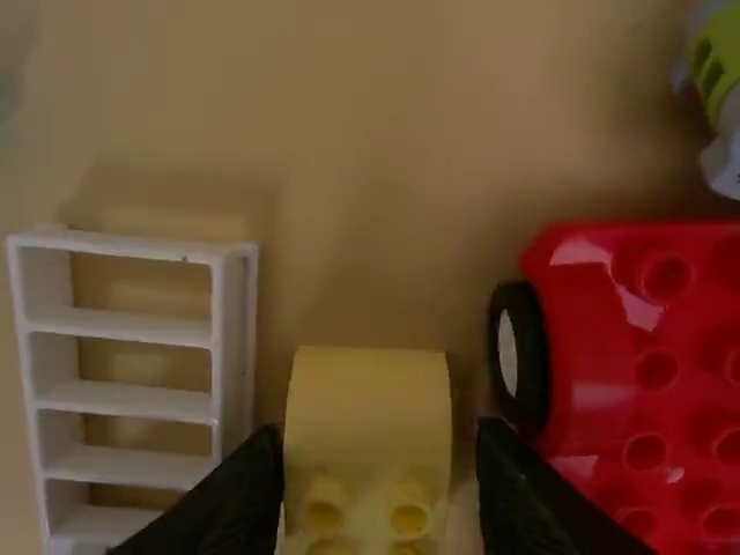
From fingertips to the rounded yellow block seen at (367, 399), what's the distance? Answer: 18 mm
